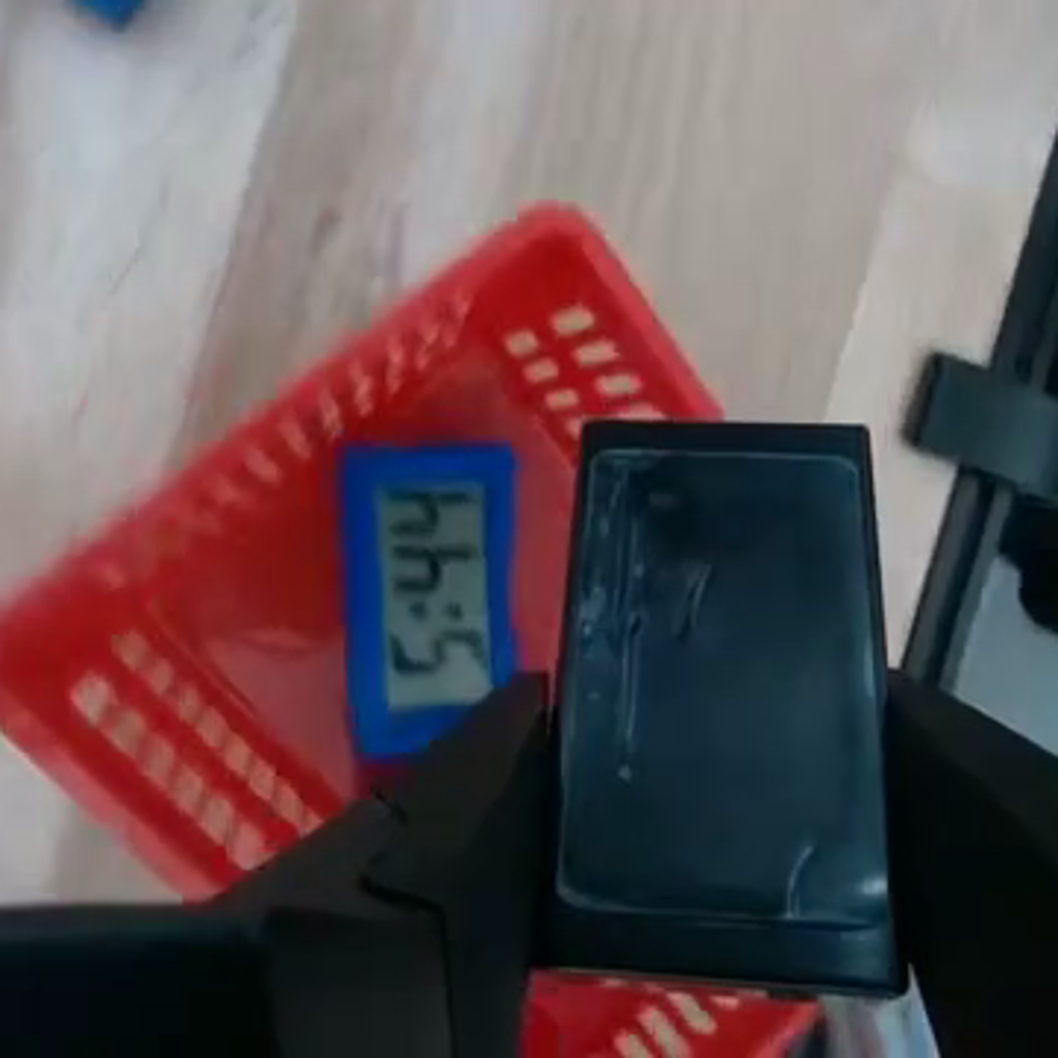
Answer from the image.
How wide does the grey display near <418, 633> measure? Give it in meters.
0.019 meters
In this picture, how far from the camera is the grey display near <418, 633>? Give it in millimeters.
The grey display near <418, 633> sits about 179 millimeters away.
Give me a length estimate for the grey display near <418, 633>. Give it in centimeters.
Around 4.1 centimeters, longest side.
